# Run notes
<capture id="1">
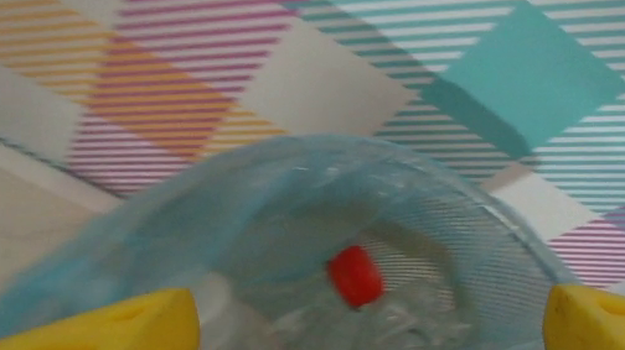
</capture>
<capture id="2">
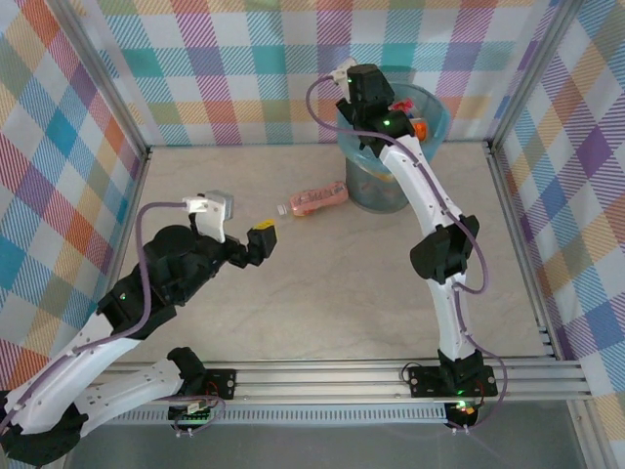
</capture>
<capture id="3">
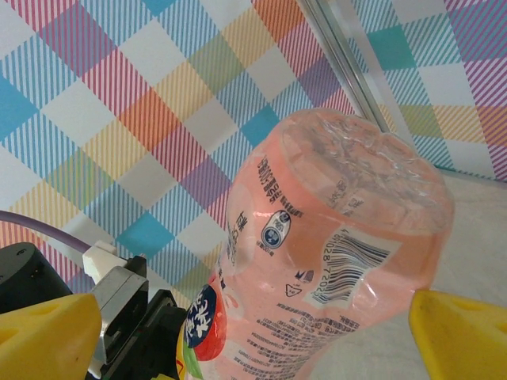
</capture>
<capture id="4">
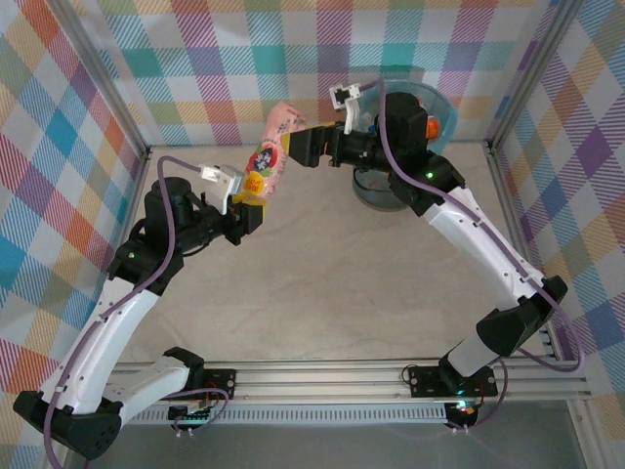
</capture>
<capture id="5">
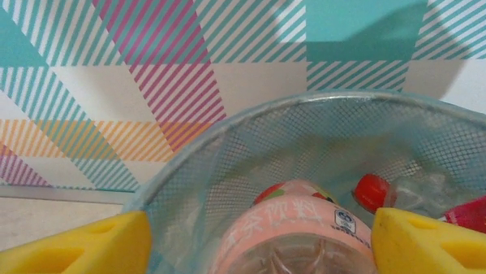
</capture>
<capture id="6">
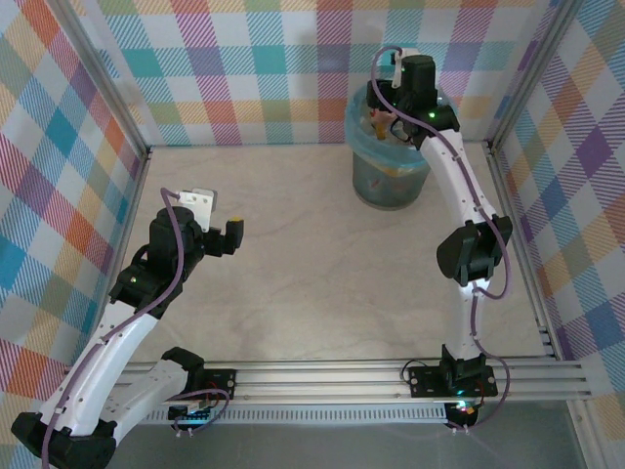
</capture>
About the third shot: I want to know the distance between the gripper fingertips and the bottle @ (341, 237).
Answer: 3.3 centimetres
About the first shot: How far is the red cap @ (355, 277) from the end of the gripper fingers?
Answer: 16.6 centimetres
